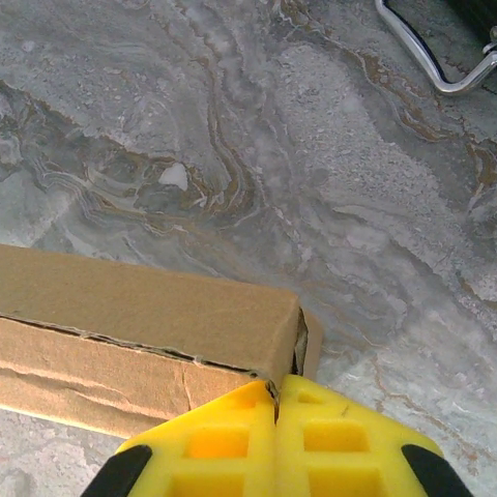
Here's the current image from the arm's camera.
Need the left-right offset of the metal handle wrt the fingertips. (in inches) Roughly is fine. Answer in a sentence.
Lining my fingers up with the metal handle takes a sideways move of 5 inches to the right.
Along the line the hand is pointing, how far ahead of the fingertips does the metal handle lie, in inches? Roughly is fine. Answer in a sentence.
Along the gripper's pointing direction, the metal handle lies ahead of the fingertips by 7 inches.
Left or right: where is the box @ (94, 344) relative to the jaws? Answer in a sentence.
To reach the box, the hand has to go left.
